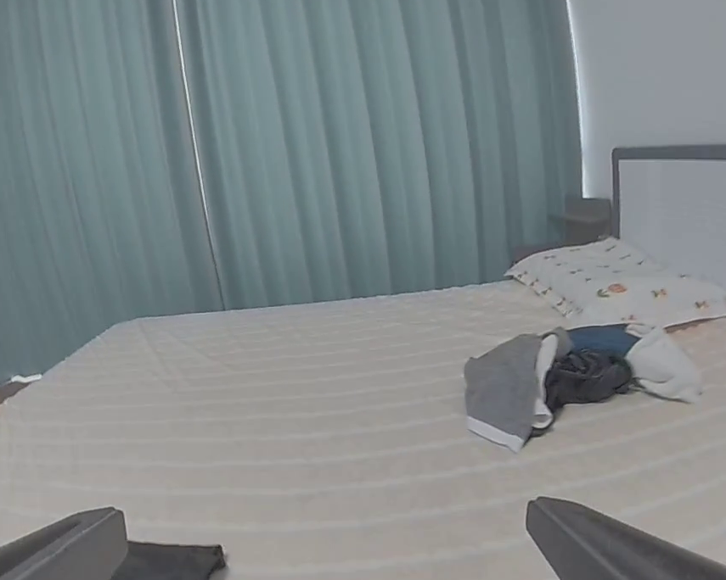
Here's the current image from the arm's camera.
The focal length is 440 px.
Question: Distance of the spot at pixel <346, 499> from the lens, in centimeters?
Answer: 61.6

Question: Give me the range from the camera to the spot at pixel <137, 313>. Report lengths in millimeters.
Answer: 2023

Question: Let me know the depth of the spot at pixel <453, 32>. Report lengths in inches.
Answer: 67.1

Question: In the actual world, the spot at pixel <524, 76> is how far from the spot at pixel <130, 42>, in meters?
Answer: 1.760

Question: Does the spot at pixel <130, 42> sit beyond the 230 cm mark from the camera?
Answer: No.

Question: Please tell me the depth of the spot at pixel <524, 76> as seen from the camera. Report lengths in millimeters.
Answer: 1759

